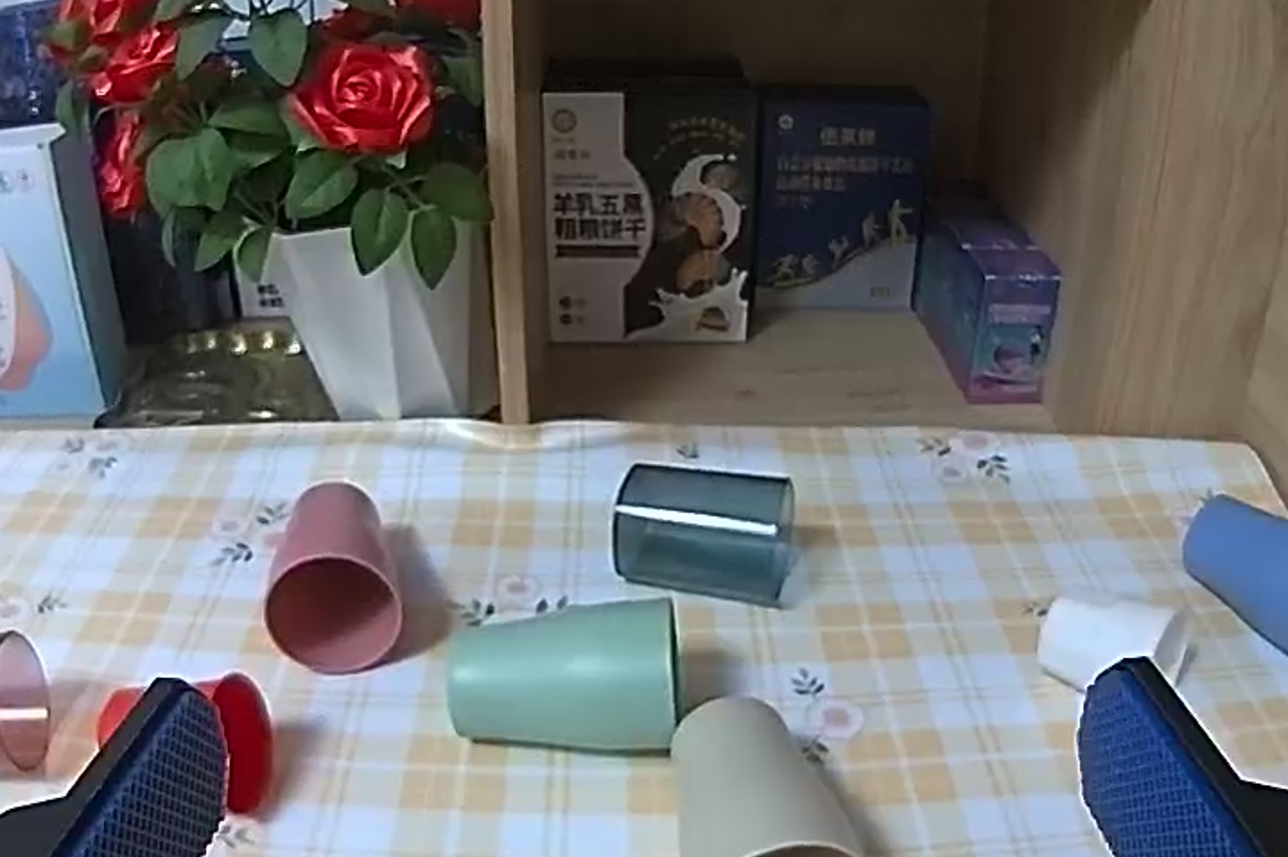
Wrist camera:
Query: If this photo were flipped horizontally, left to right, would the brown cup near (336, 596) be on the left or right side of the beige cup near (765, 814)?
Result: right
Query: In 'the brown cup near (336, 596) is ___ the camera than the beige cup near (765, 814)', which phrase, farther from or closer to, would make the sentence right?
Result: farther from
Query: To centre the white pot near (395, 354) in the frame, would a left or right pan of the camera help?
Result: left
Query: Suppose the brown cup near (336, 596) got nudged directly toward the beige cup near (765, 814). Would it move to the left or right in the image?
Result: right
Query: Making a collage where they overlap and the real depth order is kept, which of the brown cup near (336, 596) or the beige cup near (765, 814) goes behind?
Result: the brown cup
